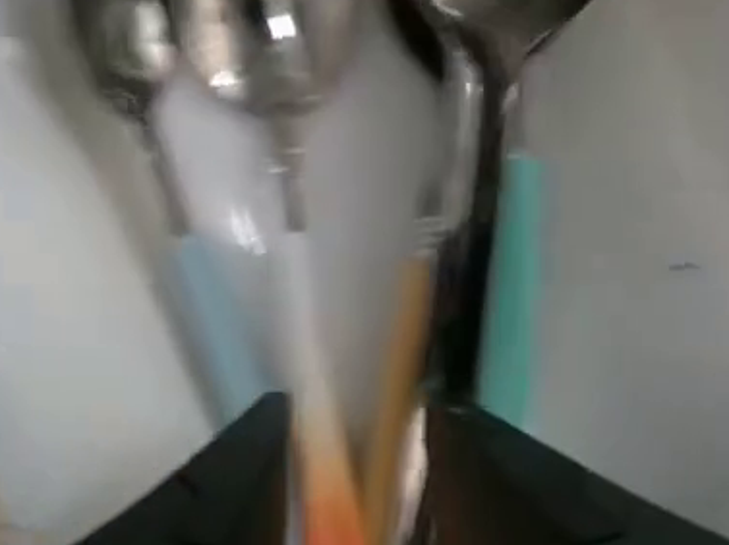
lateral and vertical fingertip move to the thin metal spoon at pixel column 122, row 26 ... left by 50mm, up by 67mm
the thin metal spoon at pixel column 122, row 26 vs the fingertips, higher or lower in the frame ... higher
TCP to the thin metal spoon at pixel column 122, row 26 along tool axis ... 49mm
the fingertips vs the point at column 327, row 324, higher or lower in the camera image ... lower
